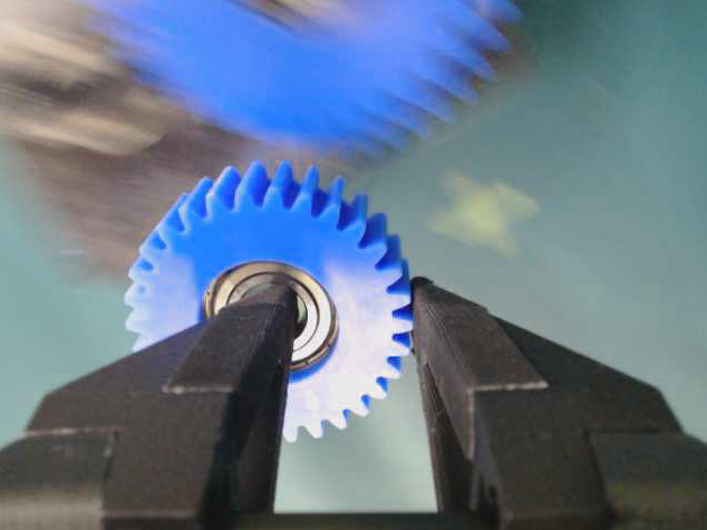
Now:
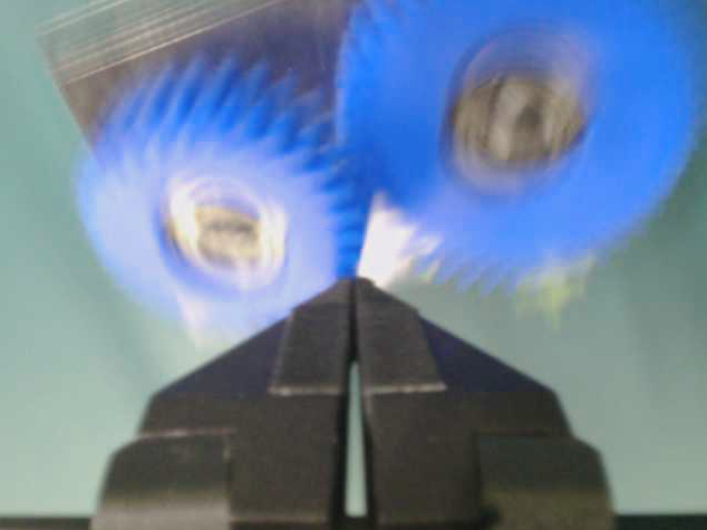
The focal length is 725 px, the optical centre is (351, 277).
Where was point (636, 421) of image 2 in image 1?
hidden
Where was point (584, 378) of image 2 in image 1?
hidden
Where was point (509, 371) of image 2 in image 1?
on the gripper
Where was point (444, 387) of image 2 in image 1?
on the gripper
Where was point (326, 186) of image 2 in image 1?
moved
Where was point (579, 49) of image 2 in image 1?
out of view
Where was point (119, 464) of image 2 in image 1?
on the gripper
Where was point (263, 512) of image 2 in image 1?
on the gripper
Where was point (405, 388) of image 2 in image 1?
on the gripper
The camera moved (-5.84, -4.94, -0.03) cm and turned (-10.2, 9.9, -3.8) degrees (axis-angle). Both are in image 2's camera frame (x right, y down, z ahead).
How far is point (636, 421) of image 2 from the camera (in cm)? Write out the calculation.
Same point in image 1: hidden, so can't triangulate
Depth ≈ 27.8 cm
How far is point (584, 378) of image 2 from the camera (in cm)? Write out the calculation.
Same point in image 1: hidden, so can't triangulate
Depth ≈ 26.7 cm
